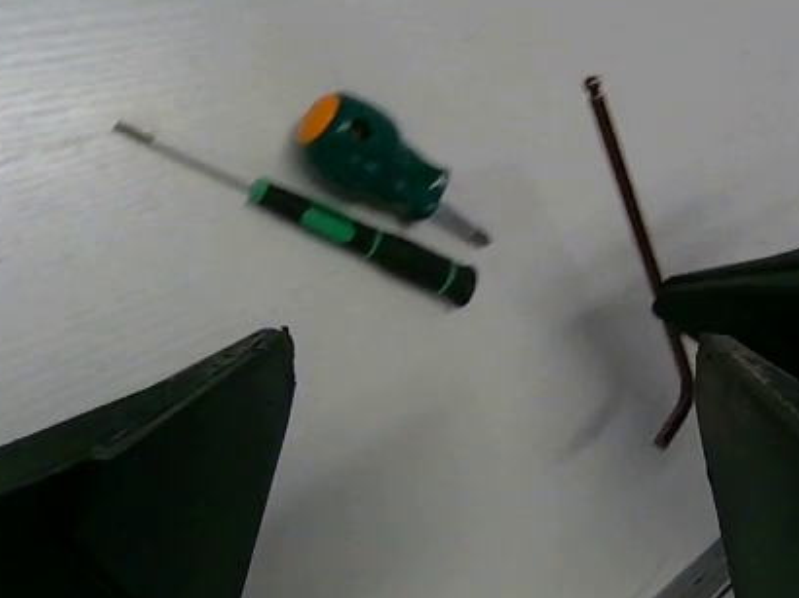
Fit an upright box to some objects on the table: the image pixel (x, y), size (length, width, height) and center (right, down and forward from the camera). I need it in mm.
1. green stubby screwdriver: [353, 147], [82, 30, 32], [-5, -45, 305] mm

